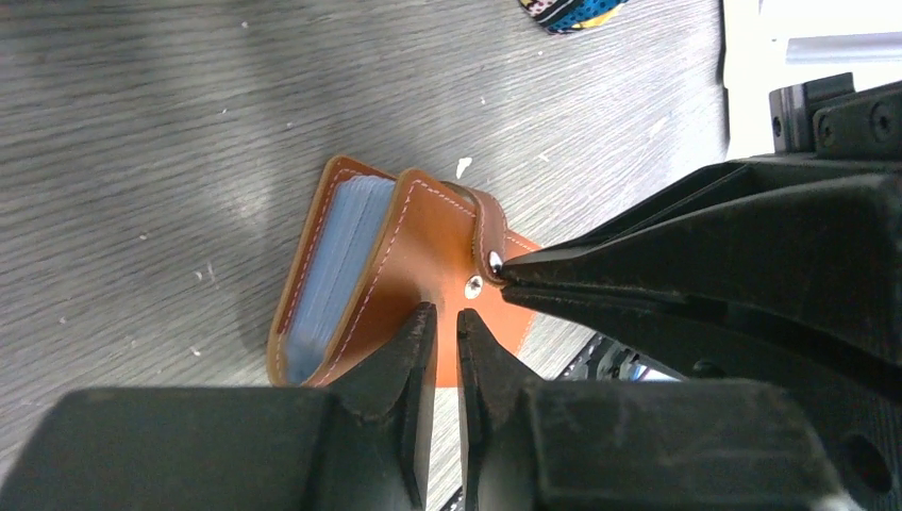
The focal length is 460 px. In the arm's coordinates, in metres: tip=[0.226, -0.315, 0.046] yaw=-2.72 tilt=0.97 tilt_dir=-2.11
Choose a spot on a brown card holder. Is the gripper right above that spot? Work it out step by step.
Brown card holder: pixel (443, 231)
Where the gripper would land: (374, 285)
Offset right in the image ≈ 0.002 m
Offset up in the image ≈ 0.028 m
Image right, in the arm's axes = (cos(yaw), sin(yaw)) = (cos(-2.72), sin(-2.72)) = (-0.912, -0.409)
Image up, in the arm's axes = (-sin(yaw), cos(yaw)) = (0.409, -0.912)
Move = offset right × image right + offset up × image up = 0.002 × (-0.912, -0.409) + 0.028 × (0.409, -0.912) = (0.010, -0.026) m
Goal = tip + move = (0.226, -0.315) + (0.010, -0.026) = (0.236, -0.341) m
Distance to move = √(0.010² + (-0.026)²) = 0.028 m
Lined up (within 0.02 m)? 0.028 ≥ 0.02, so no
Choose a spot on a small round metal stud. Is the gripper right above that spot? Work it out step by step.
Small round metal stud: pixel (474, 284)
Where the gripper would land: (374, 285)
Offset right in the image ≈ 0.020 m
Offset up in the image ≈ 0.003 m
Image right, in the arm's axes = (cos(yaw), sin(yaw)) = (cos(-2.72), sin(-2.72)) = (-0.912, -0.409)
Image up, in the arm's axes = (-sin(yaw), cos(yaw)) = (0.409, -0.912)
Move = offset right × image right + offset up × image up = 0.020 × (-0.912, -0.409) + 0.003 × (0.409, -0.912) = (-0.017, -0.011) m
Goal = tip + move = (0.226, -0.315) + (-0.017, -0.011) = (0.209, -0.326) m
Distance to move = √((-0.017)² + (-0.011)²) = 0.02025 m
Lined up (within 0.02 m)? 0.02025 ≥ 0.02, so no
